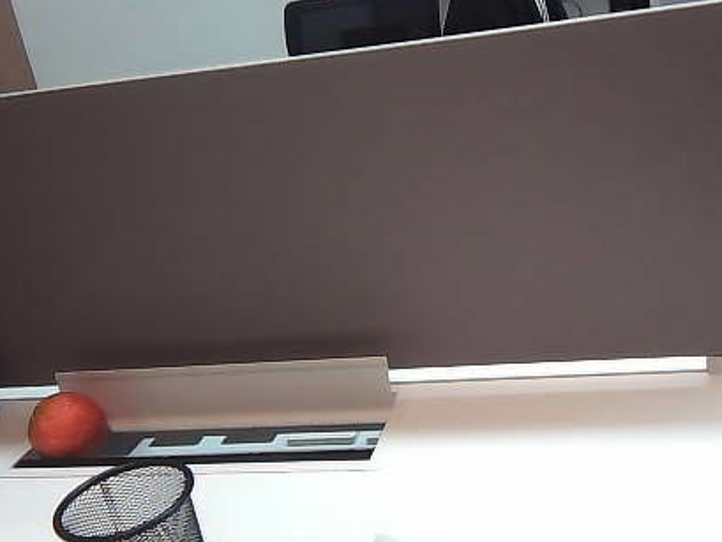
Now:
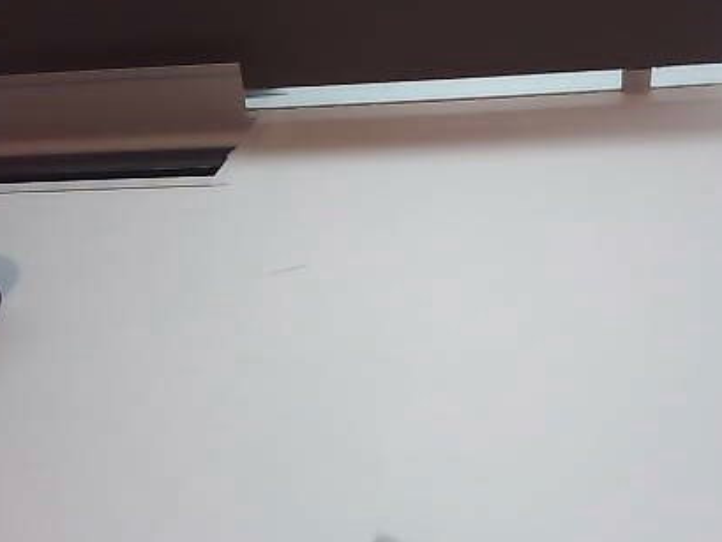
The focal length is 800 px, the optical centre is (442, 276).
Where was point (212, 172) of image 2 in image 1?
[368, 454]
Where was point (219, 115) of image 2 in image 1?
[370, 396]
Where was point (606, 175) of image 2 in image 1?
[695, 469]
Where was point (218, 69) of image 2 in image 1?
[369, 361]
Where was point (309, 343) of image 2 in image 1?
out of view
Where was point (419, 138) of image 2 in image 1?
[534, 420]
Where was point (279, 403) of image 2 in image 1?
out of view
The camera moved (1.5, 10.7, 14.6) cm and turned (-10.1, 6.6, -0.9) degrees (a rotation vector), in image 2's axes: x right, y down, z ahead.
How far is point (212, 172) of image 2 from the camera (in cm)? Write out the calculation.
Match in image 1: (368, 454)
Lens distortion: small
Corrected for the turn = (368, 454) rotated by (10.1, -6.6, 0.9) degrees = (275, 310)
Shift in y = 310 − 172 = 138 px
Pixels from centre = 310 − 276 = 34 px
Depth = (focal length × move down − pixels from centre × move ahead) / shift = (800 × 10.7 − 34 × 14.6) / 138 = (8560 − 496.4) / 138 = 8063.6 / 138 = 58.4 cm
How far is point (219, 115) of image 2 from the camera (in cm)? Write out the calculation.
Match in image 1: (370, 396)
Lens distortion: small
Corrected for the turn = (370, 396) rotated by (10.1, -6.6, 0.9) degrees = (276, 253)
Shift in y = 253 − 115 = 138 px
Pixels from centre = 253 − 276 = -23 px
Depth = (focal length × move down − pixels from centre × move ahead) / shift = (800 × 10.7 − (-23) × 14.6) / 138 = (8560 − (-335.8)) / 138 = 8895.8 / 138 = 64.5 cm
